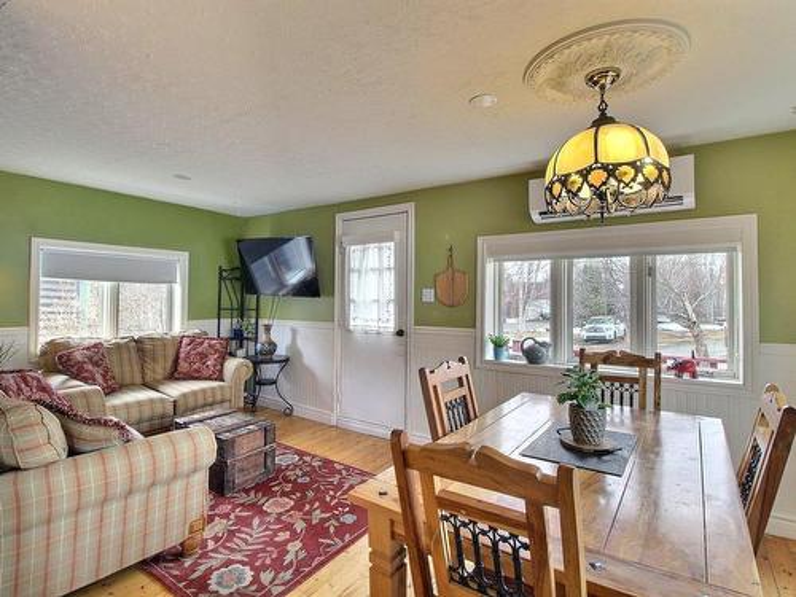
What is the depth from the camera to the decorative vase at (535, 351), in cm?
316.8
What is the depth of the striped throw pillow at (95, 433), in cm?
180.5
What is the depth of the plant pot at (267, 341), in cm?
466.0
